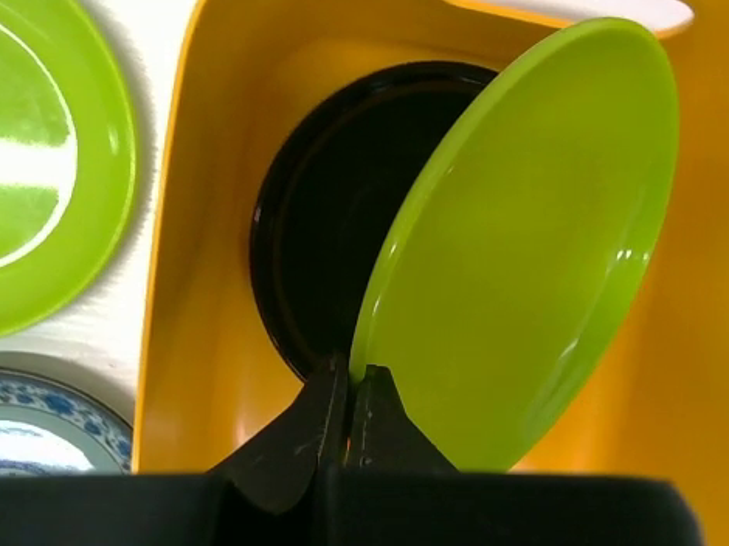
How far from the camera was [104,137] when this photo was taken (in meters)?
0.23

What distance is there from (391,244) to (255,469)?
5.8 cm

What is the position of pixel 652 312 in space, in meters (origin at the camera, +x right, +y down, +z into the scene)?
(0.127, 0.017, 0.264)

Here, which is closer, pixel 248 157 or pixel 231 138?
pixel 231 138

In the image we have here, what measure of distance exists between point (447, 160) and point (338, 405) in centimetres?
5.3

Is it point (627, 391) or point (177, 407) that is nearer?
point (177, 407)

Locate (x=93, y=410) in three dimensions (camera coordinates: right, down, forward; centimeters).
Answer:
(-11.1, 5.6, 24.9)

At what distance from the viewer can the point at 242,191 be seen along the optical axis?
0.776 feet

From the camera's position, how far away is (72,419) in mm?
252

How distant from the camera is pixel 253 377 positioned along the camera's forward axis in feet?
0.85

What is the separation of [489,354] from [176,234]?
105mm

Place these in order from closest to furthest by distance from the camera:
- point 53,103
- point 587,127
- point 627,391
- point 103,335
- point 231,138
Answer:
1. point 587,127
2. point 231,138
3. point 53,103
4. point 103,335
5. point 627,391

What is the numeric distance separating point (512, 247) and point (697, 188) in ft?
0.36

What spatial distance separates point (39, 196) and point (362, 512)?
0.24 m

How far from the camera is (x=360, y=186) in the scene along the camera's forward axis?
0.25m

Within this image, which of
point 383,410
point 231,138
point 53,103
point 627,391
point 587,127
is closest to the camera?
point 383,410

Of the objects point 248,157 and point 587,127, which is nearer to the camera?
point 587,127

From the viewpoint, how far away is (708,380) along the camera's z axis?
228 mm

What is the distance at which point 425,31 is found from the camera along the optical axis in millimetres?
220

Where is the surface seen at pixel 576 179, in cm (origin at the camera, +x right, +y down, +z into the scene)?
(6.5, -2.9, 18.7)

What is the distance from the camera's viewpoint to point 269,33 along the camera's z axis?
7.32 inches

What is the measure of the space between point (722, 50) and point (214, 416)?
8.81 inches

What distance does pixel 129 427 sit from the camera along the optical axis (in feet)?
0.84
